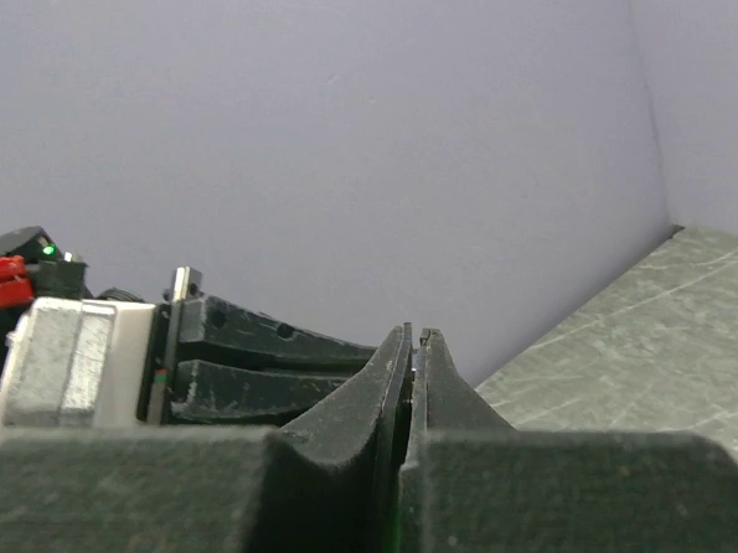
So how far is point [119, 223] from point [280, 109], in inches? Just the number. 7.9
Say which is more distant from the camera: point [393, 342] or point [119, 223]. point [119, 223]
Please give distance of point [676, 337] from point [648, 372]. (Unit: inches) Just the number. 2.8
